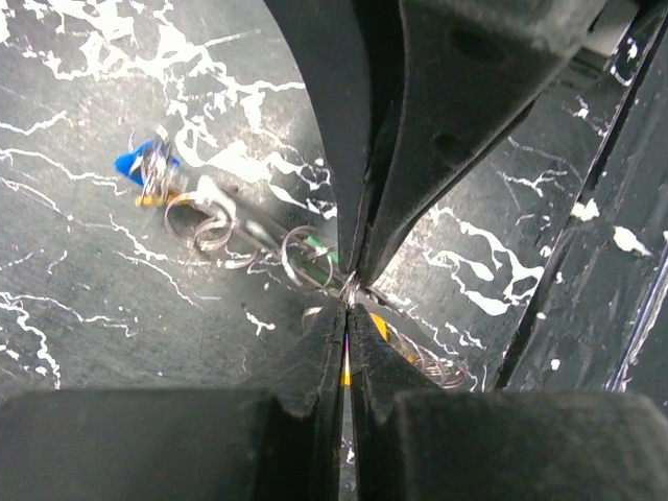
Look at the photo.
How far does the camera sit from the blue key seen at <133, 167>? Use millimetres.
Roughly 232 mm.
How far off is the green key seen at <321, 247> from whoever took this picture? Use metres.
About 0.242 m from the camera.
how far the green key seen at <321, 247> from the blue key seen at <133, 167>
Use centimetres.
Roughly 10.4 cm.
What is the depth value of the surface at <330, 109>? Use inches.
Depth: 3.8 in.
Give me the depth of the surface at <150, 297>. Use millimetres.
That's 229 mm.
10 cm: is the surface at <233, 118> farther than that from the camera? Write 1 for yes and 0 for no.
1
